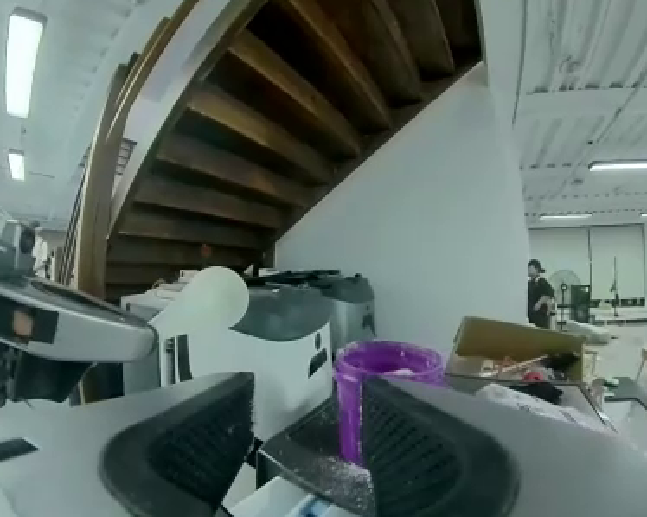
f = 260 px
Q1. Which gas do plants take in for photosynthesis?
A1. Carbon dioxide

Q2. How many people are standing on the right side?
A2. There is one person.

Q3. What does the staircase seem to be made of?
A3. Wood

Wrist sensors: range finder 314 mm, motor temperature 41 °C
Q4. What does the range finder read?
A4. 314 mm

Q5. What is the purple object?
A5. A plastic bucket or tub

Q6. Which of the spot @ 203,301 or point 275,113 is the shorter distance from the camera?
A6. The spot @ 203,301

